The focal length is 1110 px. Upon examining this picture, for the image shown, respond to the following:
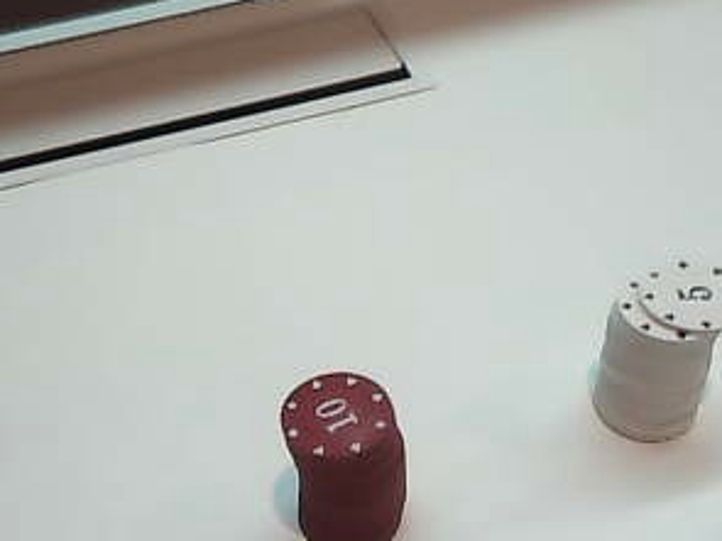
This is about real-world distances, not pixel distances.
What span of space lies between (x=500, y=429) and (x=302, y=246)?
0.478ft

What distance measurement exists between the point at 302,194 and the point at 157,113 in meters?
0.124

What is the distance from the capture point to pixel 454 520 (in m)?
0.409

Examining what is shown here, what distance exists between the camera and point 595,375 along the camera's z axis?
457 millimetres

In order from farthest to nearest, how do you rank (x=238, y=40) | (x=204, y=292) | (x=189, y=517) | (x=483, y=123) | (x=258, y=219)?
1. (x=238, y=40)
2. (x=483, y=123)
3. (x=258, y=219)
4. (x=204, y=292)
5. (x=189, y=517)

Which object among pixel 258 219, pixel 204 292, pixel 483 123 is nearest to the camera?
pixel 204 292

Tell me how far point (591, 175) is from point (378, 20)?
0.206 m

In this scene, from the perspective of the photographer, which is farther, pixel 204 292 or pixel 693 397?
pixel 204 292

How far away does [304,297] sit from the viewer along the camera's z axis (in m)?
0.507

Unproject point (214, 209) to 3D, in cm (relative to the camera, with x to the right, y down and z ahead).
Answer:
(-7.5, -3.1, 56.3)

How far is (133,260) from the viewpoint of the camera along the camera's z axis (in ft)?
1.761

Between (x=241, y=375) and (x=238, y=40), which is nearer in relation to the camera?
(x=241, y=375)

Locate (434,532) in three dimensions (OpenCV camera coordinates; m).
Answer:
(0.026, 0.094, 0.406)

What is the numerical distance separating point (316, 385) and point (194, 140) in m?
0.261

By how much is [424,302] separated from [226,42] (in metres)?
0.276

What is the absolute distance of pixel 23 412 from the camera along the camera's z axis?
0.467 metres

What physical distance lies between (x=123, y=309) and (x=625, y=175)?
0.254 meters

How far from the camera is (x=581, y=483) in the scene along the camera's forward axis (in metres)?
0.417

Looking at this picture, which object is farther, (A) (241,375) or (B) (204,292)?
(B) (204,292)

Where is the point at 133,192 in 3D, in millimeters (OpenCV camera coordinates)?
(-120, -41, 580)

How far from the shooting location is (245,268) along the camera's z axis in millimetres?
527

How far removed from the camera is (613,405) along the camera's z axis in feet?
1.409

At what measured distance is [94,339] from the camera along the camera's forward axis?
19.60 inches
